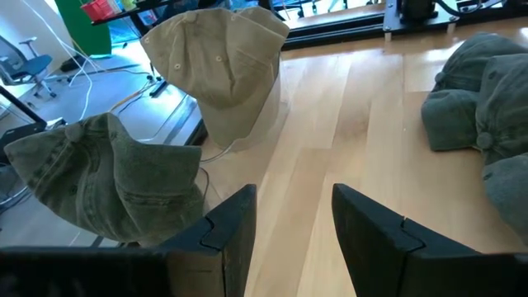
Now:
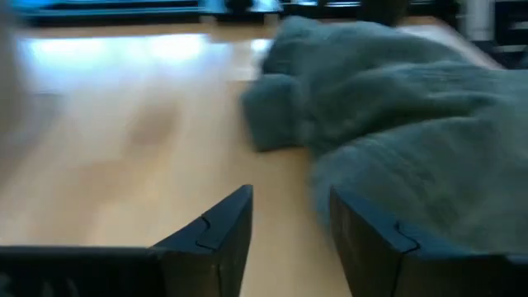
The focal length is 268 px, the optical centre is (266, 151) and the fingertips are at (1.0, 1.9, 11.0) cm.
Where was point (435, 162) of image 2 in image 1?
out of view
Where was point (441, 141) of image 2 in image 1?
out of view
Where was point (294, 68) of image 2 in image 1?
[473, 84]
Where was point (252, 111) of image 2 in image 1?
[428, 119]
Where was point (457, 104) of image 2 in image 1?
out of view
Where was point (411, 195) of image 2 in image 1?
out of view
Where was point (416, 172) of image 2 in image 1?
out of view
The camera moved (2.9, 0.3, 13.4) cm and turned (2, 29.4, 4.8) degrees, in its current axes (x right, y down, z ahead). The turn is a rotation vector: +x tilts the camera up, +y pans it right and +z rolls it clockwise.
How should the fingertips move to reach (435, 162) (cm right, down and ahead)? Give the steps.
Match in image 1: out of view, so can't triangulate
Estimated depth ≈ 13.4 cm
Right of the camera = (x - centre x) · depth / focal length = (435 - 266) · 13.4 / 268 = 8.4 cm
Down from the camera = (y - centre y) · depth / focal length = (162 - 151) · 13.4 / 268 = 0.6 cm
Offset = (right, down, depth) - fingertips = (8.4, 0.6, 13.4) - (1.0, 1.9, 11.0) = (7.4, -1.3, 2.4) cm
Between the fingers? no
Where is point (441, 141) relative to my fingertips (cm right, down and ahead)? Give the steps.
Match in image 1: out of view, so can't triangulate
Estimated depth ≈ 13.5 cm
Right of the camera = (x - centre x) · depth / focal length = (441 - 266) · 13.5 / 268 = 8.8 cm
Down from the camera = (y - centre y) · depth / focal length = (141 - 151) · 13.5 / 268 = -0.5 cm
Offset = (right, down, depth) - fingertips = (8.8, -0.5, 13.5) - (1.0, 1.9, 11.0) = (7.8, -2.4, 2.5) cm
Between the fingers? no
